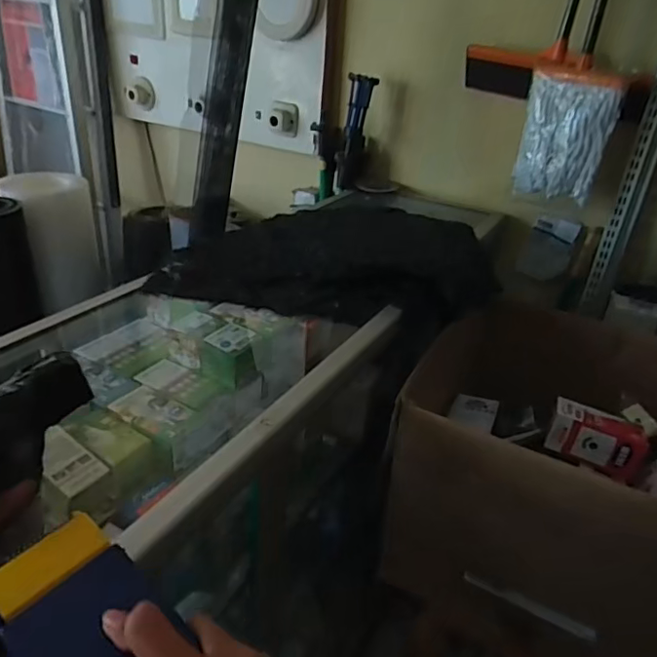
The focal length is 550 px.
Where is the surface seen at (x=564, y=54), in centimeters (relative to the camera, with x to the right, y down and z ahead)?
(52.0, -60.3, 120.0)

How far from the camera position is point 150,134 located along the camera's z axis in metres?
2.064

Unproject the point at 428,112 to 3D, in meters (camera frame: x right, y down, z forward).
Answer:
(0.277, -0.599, 1.514)

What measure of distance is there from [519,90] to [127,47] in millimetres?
1361

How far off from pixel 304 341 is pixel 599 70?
2.885ft

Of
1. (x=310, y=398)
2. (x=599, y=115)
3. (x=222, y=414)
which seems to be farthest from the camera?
(x=599, y=115)

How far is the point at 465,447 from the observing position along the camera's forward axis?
2.373ft

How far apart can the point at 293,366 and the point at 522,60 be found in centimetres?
94.0

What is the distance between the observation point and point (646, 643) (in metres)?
0.895

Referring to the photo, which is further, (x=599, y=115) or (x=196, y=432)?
(x=599, y=115)

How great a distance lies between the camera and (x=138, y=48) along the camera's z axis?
1871 millimetres

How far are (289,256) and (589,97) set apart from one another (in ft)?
2.441

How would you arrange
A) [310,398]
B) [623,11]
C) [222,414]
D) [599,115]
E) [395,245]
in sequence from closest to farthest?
1. [310,398]
2. [222,414]
3. [395,245]
4. [599,115]
5. [623,11]

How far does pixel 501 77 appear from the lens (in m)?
1.311

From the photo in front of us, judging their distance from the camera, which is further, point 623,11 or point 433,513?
point 623,11

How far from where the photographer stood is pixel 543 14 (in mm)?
1218

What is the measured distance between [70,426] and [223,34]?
0.848 meters

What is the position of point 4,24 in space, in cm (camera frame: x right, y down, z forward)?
(-117.3, -109.9, 197.6)

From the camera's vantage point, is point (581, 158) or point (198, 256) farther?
point (581, 158)

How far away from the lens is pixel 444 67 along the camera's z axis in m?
1.437

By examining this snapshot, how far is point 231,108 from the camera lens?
3.935 feet

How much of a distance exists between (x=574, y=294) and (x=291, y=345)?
0.969 meters

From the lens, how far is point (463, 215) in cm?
144.0
